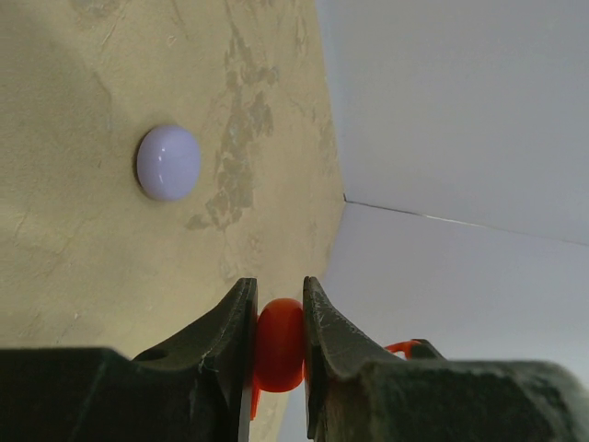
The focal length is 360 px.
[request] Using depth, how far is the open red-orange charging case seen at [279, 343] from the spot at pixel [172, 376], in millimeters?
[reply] Best guess: 91mm.
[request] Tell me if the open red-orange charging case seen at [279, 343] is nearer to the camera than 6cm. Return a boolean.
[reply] False
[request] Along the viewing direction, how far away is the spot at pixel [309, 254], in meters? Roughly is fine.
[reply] That's 0.68m.
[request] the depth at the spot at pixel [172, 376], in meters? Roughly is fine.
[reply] It's 0.04m away.
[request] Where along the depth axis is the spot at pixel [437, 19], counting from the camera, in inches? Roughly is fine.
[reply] It's 18in away.
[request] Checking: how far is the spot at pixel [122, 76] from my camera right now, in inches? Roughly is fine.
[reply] Depth: 8in.
